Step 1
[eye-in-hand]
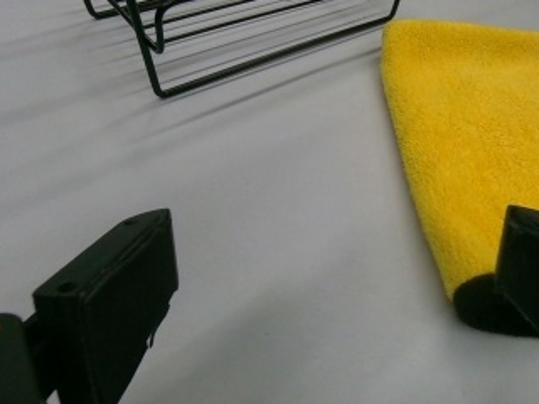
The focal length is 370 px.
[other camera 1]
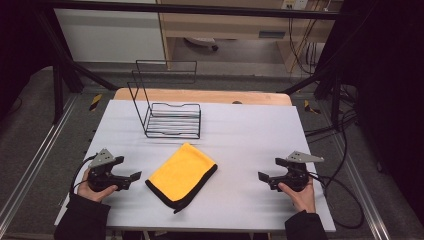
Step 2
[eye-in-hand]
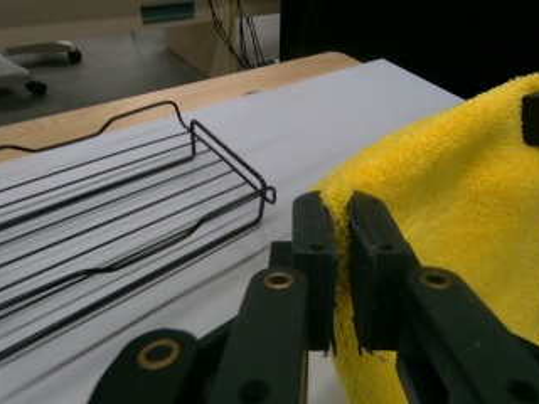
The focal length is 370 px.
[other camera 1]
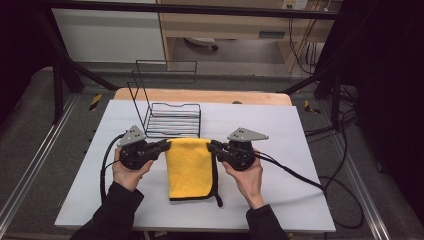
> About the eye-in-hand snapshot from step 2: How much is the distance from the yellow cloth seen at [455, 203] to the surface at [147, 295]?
20.1 cm
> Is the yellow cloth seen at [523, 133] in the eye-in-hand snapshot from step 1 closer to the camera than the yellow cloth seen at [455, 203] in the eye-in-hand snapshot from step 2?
no
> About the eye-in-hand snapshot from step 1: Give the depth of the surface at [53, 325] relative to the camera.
6.2 cm
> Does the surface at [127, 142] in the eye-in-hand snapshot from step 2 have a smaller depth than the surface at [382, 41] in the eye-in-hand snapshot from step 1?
no
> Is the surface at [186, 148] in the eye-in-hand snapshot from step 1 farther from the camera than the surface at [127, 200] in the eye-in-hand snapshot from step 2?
no
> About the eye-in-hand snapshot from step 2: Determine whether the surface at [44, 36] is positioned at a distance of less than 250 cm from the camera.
yes
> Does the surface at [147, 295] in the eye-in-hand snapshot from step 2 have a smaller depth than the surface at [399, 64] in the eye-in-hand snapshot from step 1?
no
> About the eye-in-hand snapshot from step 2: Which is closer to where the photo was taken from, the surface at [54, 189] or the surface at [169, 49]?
the surface at [54, 189]
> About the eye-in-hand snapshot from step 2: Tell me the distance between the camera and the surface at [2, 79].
147.1 cm
